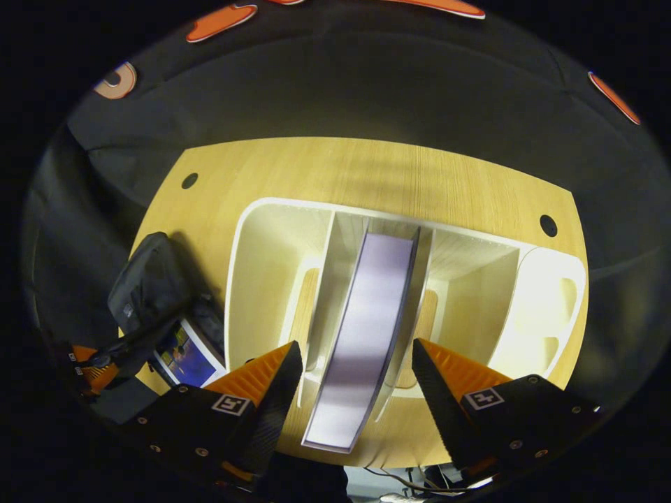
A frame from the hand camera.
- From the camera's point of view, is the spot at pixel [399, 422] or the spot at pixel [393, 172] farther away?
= spot at pixel [393, 172]
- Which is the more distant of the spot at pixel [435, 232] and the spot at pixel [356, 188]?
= spot at pixel [356, 188]
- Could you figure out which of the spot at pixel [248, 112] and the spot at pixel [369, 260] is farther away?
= spot at pixel [248, 112]
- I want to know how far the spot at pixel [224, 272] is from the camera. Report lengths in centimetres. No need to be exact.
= 37
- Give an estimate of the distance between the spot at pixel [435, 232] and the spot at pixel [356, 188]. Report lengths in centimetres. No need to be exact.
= 26
